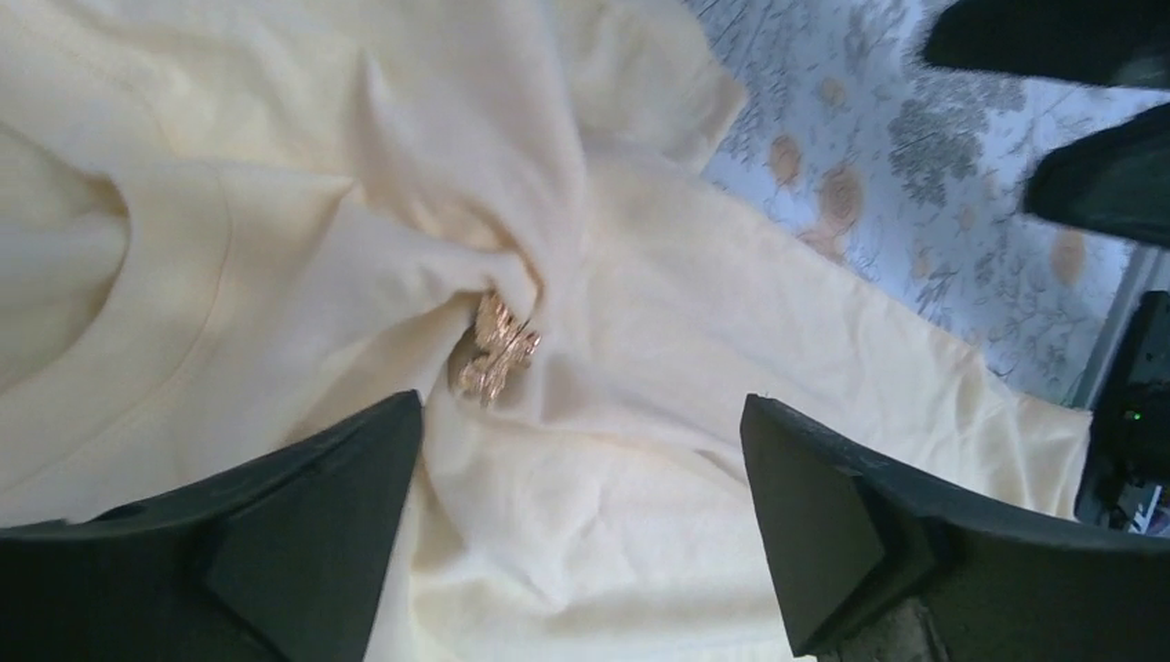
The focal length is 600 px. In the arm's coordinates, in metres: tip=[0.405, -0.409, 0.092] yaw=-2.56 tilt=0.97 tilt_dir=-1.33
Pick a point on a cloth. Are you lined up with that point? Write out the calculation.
Cloth: pixel (302, 166)
Spot straight below the gripper: (499, 393)
Gap right in the picture ≈ -0.063 m
Gap up in the picture ≈ 0.072 m
Picture right, in the arm's axes = (cos(yaw), sin(yaw)) = (cos(-2.56), sin(-2.56)) = (-0.836, -0.549)
Picture up, in the arm's axes = (-sin(yaw), cos(yaw)) = (0.549, -0.836)
Move = gap right × picture right + gap up × picture up = -0.063 × (-0.836, -0.549) + 0.072 × (0.549, -0.836) = (0.092, -0.026) m
New position = tip + move = (0.405, -0.409) + (0.092, -0.026) = (0.497, -0.435) m
Length of the move = √(0.092² + (-0.026)²) = 0.096 m
Lined up (within 0.02 m)? 0.096 ≥ 0.02, so no
